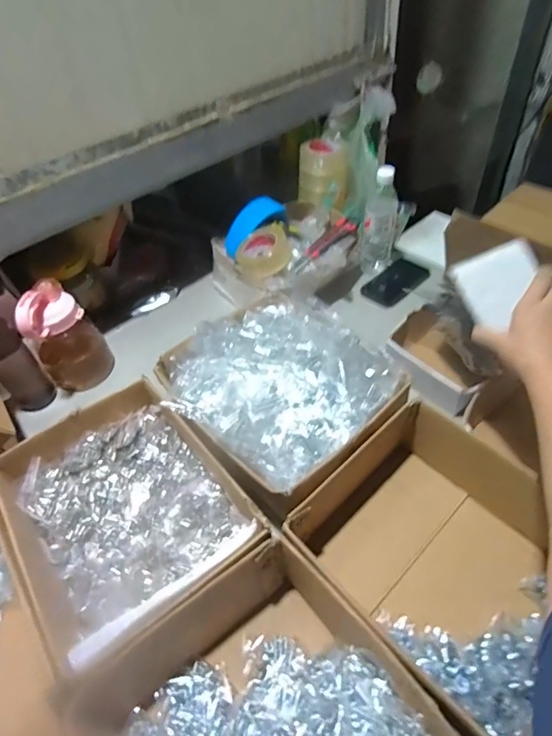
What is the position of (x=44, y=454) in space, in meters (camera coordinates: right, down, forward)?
(-0.331, 0.125, 0.626)

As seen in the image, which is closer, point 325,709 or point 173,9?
point 325,709

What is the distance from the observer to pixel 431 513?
61.2cm

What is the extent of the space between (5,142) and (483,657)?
34.25 inches

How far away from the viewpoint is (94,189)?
28.86 inches

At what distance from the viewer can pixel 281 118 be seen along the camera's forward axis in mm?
909

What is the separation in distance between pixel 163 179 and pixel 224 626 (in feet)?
2.420

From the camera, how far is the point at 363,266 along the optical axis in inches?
38.93

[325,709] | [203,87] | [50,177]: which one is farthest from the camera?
[203,87]

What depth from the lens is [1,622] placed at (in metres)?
0.557

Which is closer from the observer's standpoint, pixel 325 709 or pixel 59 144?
pixel 325 709

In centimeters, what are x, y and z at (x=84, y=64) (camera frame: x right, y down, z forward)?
(-28.8, -45.8, 65.8)

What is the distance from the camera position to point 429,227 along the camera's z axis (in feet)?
3.976

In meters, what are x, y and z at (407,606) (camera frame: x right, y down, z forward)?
(0.163, 0.295, 0.540)

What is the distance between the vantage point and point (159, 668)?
470 mm

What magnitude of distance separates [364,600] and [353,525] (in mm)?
95

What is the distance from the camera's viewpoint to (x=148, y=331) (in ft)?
3.033

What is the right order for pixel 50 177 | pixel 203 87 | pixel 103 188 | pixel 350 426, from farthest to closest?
pixel 203 87 → pixel 103 188 → pixel 50 177 → pixel 350 426

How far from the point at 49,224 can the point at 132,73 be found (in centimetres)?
28.5

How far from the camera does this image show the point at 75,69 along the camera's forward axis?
650 mm

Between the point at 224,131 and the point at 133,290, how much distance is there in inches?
15.59

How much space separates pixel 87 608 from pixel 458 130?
170.4 centimetres

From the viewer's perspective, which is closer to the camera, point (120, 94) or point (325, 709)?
point (325, 709)
